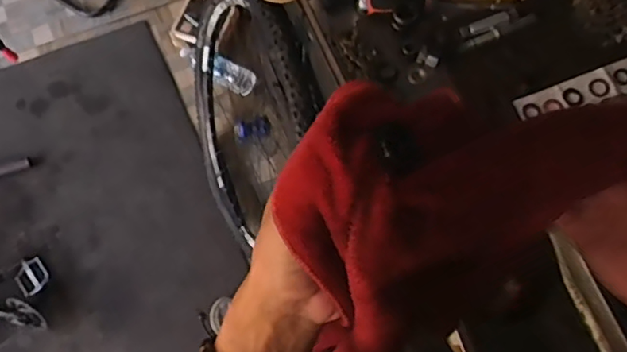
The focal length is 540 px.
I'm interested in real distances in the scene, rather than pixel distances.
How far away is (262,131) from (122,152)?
538mm

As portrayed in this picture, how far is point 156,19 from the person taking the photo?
189.0 cm

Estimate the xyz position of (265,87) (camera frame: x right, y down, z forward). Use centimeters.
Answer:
(-15.5, -28.5, 173.9)

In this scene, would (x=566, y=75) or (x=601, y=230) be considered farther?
(x=566, y=75)

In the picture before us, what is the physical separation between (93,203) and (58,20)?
713 mm

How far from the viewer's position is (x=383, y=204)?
0.266 metres

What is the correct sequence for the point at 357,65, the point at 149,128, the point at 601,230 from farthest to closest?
1. the point at 149,128
2. the point at 357,65
3. the point at 601,230

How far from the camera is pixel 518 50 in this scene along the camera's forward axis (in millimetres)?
813

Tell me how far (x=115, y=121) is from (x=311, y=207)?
160.5cm

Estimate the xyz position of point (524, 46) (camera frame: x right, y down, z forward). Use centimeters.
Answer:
(30.4, -18.7, 81.3)

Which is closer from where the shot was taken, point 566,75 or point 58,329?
point 566,75

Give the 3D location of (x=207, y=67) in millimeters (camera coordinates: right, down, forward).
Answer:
(-316, -318, 1584)

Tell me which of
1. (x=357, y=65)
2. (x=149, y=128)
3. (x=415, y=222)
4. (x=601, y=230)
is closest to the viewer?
(x=415, y=222)

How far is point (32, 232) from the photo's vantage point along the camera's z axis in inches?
61.95

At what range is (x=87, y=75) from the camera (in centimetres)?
176.5

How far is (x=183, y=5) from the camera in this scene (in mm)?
1844

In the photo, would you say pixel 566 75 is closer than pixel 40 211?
Yes

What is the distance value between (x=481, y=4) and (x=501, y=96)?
0.152 metres

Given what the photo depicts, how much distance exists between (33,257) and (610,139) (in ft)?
5.259

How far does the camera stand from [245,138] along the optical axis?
1.354m

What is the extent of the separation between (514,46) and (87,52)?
142.9 cm

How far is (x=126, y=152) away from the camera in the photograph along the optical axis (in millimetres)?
1636

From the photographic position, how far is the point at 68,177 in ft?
5.238
